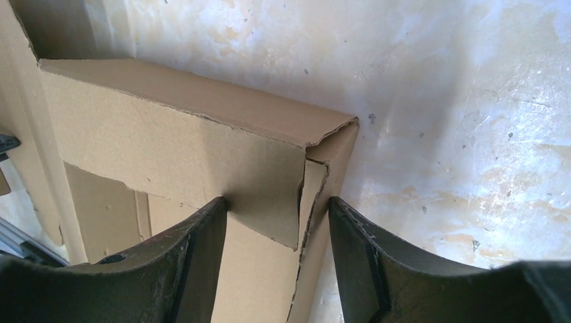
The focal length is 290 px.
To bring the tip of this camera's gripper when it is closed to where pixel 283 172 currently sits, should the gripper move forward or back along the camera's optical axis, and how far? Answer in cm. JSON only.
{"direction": "back", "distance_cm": 2.8}

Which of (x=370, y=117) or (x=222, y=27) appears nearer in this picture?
(x=370, y=117)

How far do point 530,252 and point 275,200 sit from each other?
126 millimetres

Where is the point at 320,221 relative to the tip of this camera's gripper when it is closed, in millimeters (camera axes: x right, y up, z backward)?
(22, -9, -1)

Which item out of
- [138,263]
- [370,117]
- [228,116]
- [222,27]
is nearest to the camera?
[138,263]

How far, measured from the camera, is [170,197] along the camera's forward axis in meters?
0.164

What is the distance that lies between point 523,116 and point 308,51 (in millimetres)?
104

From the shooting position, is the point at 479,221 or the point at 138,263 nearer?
the point at 138,263

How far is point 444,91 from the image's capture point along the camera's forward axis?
0.133 meters

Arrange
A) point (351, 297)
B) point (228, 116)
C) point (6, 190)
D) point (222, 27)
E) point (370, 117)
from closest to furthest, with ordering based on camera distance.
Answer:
point (351, 297), point (228, 116), point (370, 117), point (222, 27), point (6, 190)

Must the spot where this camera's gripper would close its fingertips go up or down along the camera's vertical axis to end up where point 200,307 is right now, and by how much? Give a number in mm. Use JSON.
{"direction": "down", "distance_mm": 30}

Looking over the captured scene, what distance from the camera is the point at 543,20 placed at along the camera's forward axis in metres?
0.110

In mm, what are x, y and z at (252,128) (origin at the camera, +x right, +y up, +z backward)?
(-14, 15, -123)

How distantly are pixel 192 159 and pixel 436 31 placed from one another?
4.98 inches

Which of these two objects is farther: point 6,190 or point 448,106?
point 6,190

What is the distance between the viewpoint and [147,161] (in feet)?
0.518

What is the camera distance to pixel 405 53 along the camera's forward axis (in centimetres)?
13.6

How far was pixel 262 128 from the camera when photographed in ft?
0.404

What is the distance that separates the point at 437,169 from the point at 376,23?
0.255ft

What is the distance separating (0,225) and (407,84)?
0.759 m

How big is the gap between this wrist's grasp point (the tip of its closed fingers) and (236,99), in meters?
0.061

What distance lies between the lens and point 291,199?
0.125 m

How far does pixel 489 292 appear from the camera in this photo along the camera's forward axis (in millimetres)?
39

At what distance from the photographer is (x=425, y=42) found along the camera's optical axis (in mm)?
131

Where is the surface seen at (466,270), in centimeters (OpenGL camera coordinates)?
(4.0, -2.4, -6.4)

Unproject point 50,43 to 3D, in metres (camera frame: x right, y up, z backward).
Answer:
(-0.225, 0.115, -0.275)

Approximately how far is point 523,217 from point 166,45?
0.771 ft
